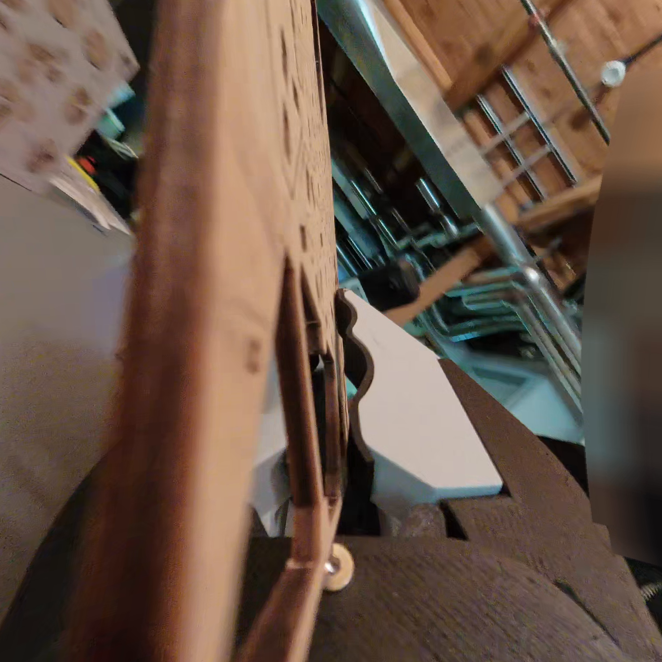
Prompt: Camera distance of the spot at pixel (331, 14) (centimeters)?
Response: 267.4 centimeters.

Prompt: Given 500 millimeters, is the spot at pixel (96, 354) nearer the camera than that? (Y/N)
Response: Y.

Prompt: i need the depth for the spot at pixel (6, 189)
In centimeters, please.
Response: 29.6 centimeters.

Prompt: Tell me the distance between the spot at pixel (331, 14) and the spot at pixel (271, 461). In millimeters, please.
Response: 3566 millimeters.

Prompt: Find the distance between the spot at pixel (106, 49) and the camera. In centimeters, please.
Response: 32.7 centimeters.

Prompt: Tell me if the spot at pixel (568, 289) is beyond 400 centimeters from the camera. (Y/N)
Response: N.

